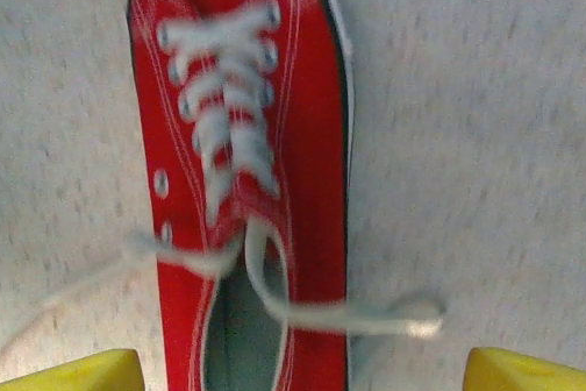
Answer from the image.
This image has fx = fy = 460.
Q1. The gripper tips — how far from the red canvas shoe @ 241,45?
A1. 123 millimeters

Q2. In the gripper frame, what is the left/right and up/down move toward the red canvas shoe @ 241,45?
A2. 22 millimeters to the left, then 49 millimeters up

